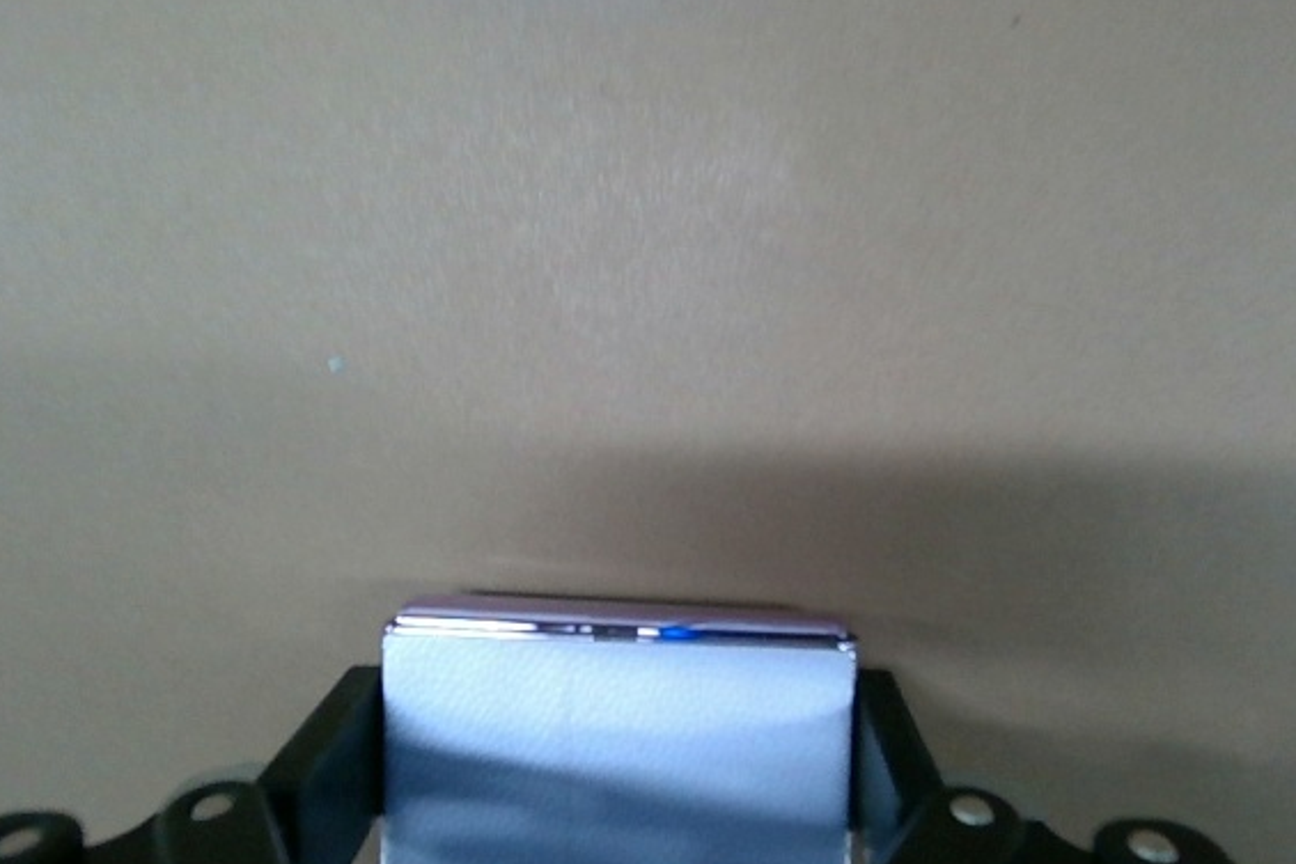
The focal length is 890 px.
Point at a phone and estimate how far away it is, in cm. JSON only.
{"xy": [618, 764], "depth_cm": 13.6}
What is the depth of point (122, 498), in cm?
16.7
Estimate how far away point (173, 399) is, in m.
0.17
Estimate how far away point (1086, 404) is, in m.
0.15
